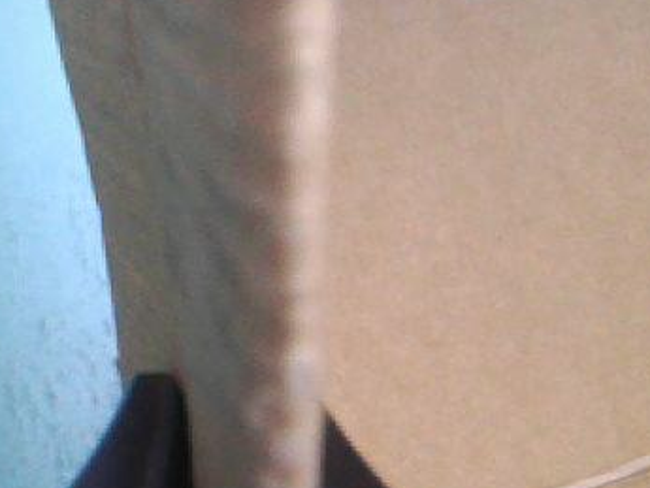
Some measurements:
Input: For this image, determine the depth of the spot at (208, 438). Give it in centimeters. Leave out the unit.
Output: 10
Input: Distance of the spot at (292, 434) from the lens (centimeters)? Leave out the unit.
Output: 10
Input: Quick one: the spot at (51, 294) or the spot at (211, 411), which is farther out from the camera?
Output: spot at (51, 294)
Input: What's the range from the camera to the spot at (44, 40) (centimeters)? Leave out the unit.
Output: 45
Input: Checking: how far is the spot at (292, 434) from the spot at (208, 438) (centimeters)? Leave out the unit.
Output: 1
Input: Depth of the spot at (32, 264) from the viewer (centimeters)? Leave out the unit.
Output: 40
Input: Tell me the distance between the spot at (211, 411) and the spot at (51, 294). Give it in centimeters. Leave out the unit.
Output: 31
